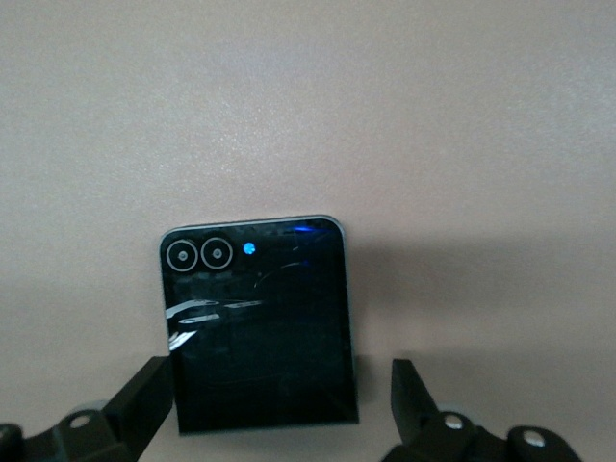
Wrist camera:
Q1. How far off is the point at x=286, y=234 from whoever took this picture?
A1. Approx. 0.143 metres.

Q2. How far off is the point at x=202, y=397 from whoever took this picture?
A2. Approx. 0.146 metres.

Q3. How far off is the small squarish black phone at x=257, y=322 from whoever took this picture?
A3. Approx. 0.144 metres.

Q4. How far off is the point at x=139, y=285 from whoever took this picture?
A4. Approx. 0.156 metres.

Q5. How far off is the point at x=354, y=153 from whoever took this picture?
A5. Approx. 0.151 metres.

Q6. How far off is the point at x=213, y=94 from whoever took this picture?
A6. Approx. 0.151 metres.

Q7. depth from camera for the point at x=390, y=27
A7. Approx. 0.148 metres.

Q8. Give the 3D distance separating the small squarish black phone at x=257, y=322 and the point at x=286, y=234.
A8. Approx. 0.036 metres.

